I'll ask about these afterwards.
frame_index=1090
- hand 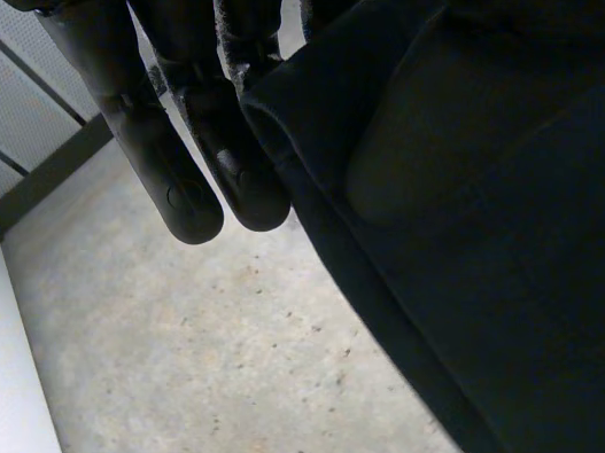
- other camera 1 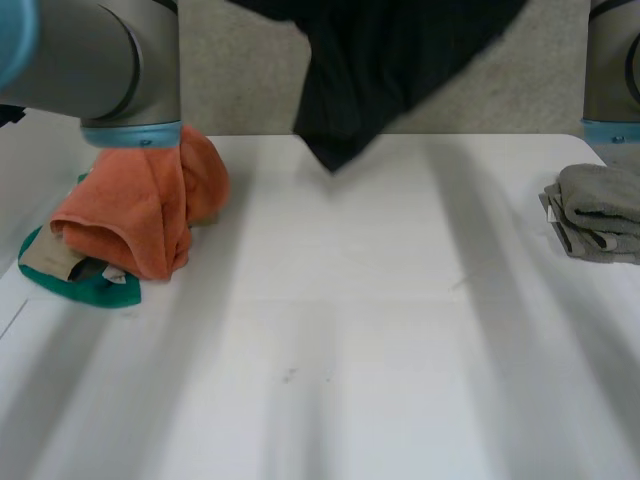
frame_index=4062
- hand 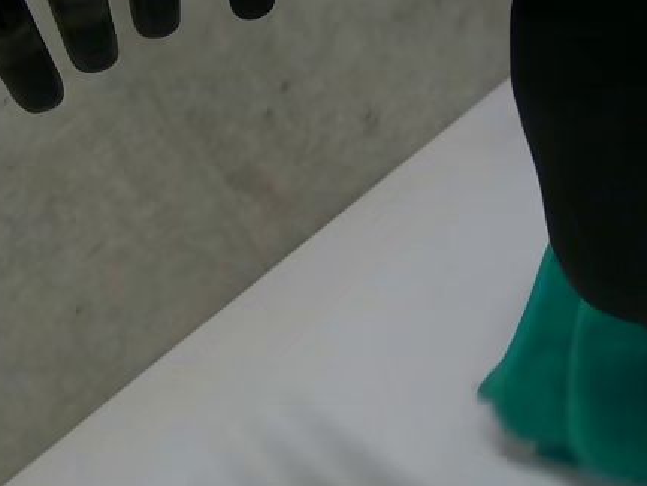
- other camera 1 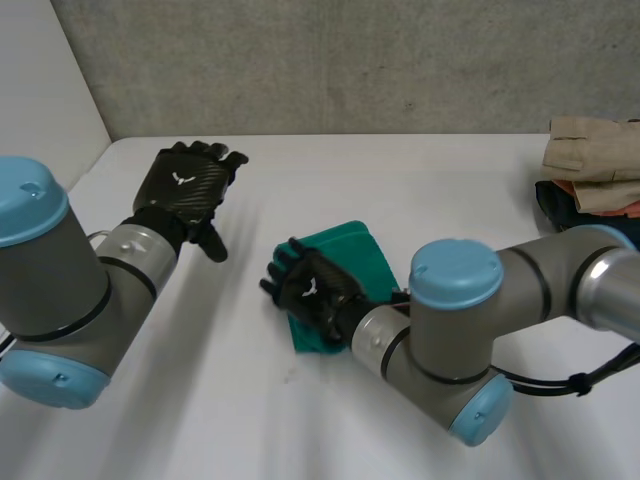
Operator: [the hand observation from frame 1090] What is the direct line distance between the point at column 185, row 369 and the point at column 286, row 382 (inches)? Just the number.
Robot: 8.2
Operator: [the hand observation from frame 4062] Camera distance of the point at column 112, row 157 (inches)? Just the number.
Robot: 24.3
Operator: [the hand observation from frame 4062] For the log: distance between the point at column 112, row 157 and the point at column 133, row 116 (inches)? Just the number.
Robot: 2.0
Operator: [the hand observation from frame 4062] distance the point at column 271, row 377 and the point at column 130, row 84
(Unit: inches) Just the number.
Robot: 14.2
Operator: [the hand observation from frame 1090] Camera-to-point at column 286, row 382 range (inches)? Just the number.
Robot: 25.2
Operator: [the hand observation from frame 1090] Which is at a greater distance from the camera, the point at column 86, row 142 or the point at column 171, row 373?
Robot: point at column 86, row 142
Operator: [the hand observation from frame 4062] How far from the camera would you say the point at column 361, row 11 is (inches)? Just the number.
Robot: 29.2
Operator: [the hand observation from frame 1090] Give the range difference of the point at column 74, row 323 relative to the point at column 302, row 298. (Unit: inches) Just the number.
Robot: 10.4
